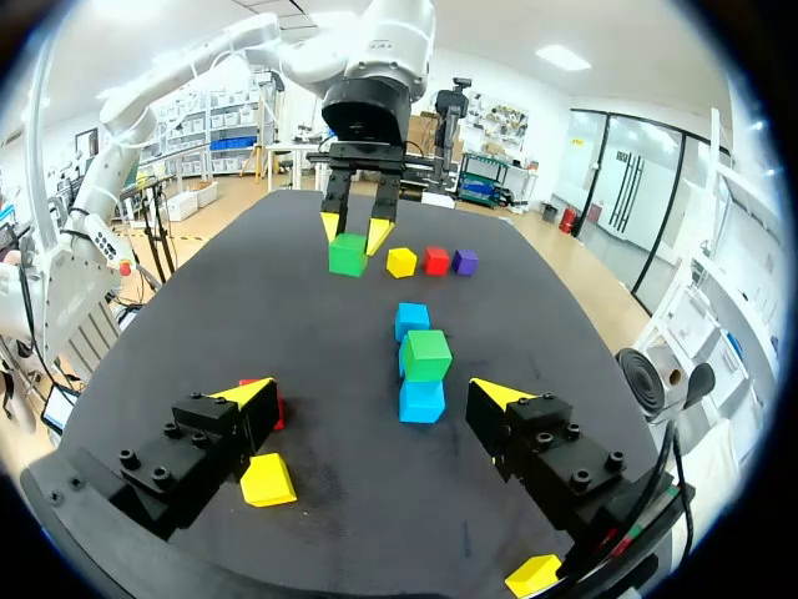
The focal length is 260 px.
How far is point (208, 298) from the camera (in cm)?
28.0
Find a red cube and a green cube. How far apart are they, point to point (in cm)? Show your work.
Red cube: pixel (437, 258), depth ≈ 37.8 cm
Green cube: pixel (428, 356), depth ≈ 18.3 cm
Difference across the image ≈ 10.4 cm
Depth difference = 37.8 − 18.3 = 19.5 cm
Straight-line distance = √(difference across the image² + depth difference²) = √(10.4² + 19.5²) = 22.1 cm
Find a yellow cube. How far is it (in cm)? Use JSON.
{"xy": [267, 486], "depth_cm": 11.3}
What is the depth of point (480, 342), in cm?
28.3
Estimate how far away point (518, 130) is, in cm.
342.7
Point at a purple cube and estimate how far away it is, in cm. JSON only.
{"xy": [466, 261], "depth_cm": 39.2}
